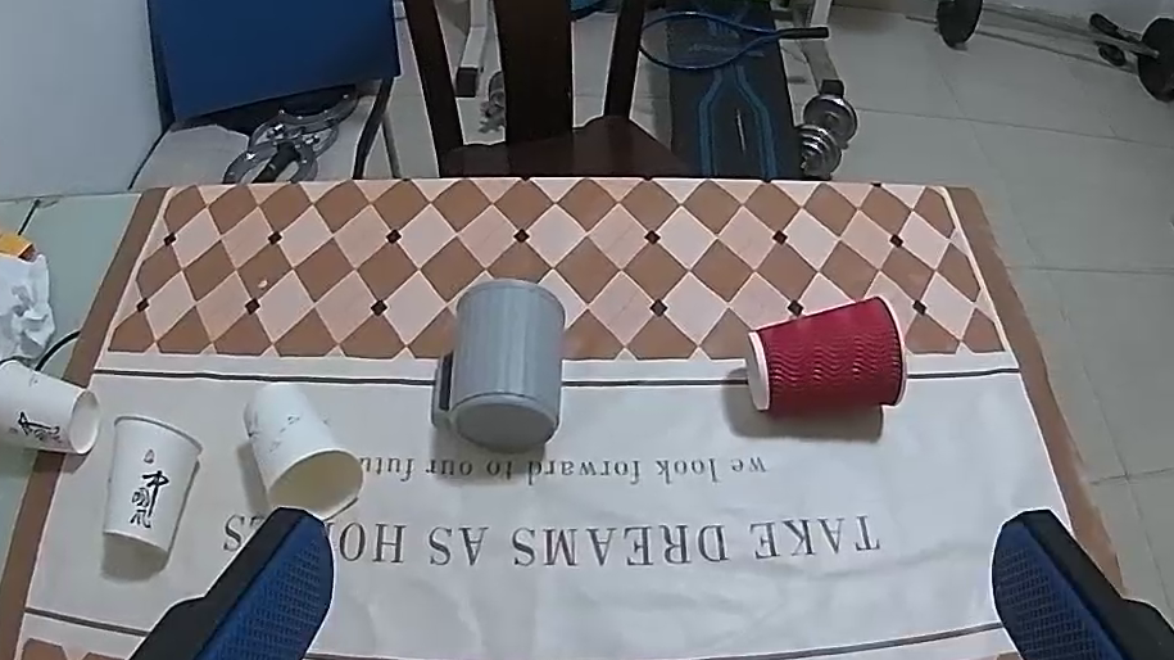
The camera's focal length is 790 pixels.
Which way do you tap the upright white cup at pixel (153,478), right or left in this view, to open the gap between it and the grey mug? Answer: Left
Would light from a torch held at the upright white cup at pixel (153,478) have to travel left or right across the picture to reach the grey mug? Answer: Right
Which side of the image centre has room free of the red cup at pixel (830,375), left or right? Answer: Left
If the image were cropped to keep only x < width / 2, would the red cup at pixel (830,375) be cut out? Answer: Yes
